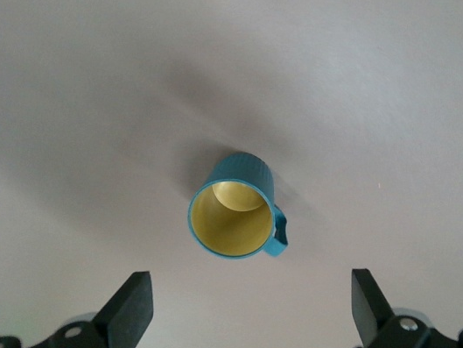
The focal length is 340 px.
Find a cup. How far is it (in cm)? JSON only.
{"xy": [235, 221], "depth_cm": 38.0}
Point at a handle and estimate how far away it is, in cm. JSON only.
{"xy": [277, 245], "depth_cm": 33.4}
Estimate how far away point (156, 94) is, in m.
0.377
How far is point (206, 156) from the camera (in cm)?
39.5
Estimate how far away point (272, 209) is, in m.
0.315
